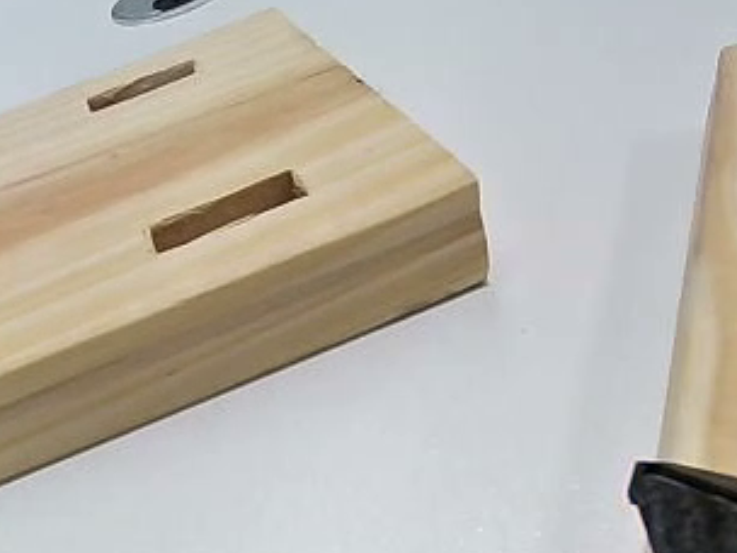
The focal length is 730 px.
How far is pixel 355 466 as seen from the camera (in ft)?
0.45

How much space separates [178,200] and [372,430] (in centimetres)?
7.3

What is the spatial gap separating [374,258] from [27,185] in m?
0.10

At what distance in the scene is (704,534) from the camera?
7.9cm

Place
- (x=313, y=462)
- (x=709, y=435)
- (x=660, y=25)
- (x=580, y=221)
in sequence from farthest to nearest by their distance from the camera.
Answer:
(x=660, y=25), (x=580, y=221), (x=313, y=462), (x=709, y=435)

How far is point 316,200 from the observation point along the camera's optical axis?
16.4 cm

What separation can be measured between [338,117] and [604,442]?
0.10 metres

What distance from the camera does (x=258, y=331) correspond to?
0.505ft

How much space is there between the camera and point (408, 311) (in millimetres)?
167

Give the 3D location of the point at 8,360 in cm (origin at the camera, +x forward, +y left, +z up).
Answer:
(13.8, 7.1, -1.6)

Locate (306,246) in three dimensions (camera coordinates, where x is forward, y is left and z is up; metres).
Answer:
(0.151, 0.013, 0.006)

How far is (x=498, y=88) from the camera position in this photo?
0.793 ft

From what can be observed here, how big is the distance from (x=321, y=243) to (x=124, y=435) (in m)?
0.06

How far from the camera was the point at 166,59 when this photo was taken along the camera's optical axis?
24.2cm

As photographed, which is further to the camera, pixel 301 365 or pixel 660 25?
pixel 660 25

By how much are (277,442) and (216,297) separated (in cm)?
3.2

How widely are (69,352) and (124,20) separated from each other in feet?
0.87

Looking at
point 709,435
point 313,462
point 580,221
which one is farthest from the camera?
point 580,221

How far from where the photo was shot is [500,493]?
12.7 cm

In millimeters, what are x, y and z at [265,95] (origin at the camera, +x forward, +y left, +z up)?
(209, 28, 48)

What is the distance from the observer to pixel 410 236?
158mm

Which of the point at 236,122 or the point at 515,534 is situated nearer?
the point at 515,534

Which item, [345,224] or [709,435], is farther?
[345,224]
